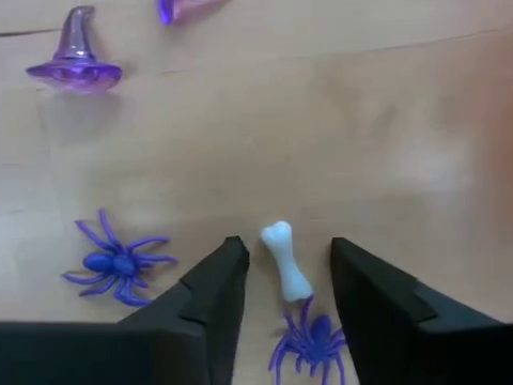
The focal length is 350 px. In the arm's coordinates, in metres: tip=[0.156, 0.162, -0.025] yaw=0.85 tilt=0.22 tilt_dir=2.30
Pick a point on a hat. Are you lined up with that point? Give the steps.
Hat: pixel (75, 58)
Spot straight below the gripper: (292, 255)
Offset right in the image: about -0.056 m
Offset up in the image: about 0.055 m
Image right, in the arm's axes = (cos(yaw), sin(yaw)) = (cos(0.85), sin(0.85)) = (0.660, 0.751)
Image up, in the arm's axes = (-sin(yaw), cos(yaw)) = (-0.751, 0.660)
Move = offset right * image right + offset up * image up = -0.056 * (0.660, 0.751) + 0.055 * (-0.751, 0.660) = (-0.078, -0.006) m
Goal = tip + move = (0.156, 0.162) + (-0.078, -0.006) = (0.078, 0.156) m
Distance to move = sqrt((-0.078)^2 + (-0.006)^2) = 0.078 m
Lined up (within 0.02 m)? 0.078 >= 0.02, so no
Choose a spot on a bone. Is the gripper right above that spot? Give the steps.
Bone: pixel (285, 260)
Spot straight below the gripper: (292, 255)
Offset right in the image: about -0.003 m
Offset up in the image: about 0.002 m
Image right, in the arm's axes = (cos(yaw), sin(yaw)) = (cos(0.85), sin(0.85)) = (0.660, 0.751)
Image up, in the arm's axes = (-sin(yaw), cos(yaw)) = (-0.751, 0.660)
Move = offset right * image right + offset up * image up = -0.003 * (0.660, 0.751) + 0.002 * (-0.751, 0.660) = (-0.003, -0.001) m
Goal = tip + move = (0.156, 0.162) + (-0.003, -0.001) = (0.153, 0.161) m
Distance to move = sqrt((-0.003)^2 + (-0.001)^2) = 0.003 m
Lined up (within 0.02 m)? 0.003 < 0.02, so yes
